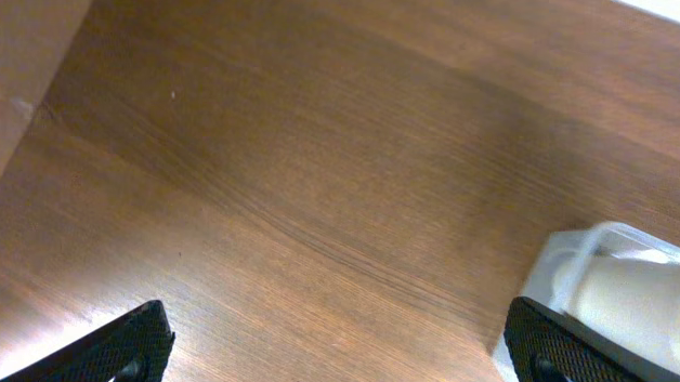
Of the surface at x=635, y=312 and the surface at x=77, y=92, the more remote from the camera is the surface at x=77, y=92.
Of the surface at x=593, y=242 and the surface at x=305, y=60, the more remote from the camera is the surface at x=305, y=60.
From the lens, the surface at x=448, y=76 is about 41.6 cm away.
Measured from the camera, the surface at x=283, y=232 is 41.9 cm away.
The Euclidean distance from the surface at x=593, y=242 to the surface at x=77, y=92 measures 61.9 cm.
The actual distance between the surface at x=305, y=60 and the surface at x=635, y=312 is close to 40.4 cm.
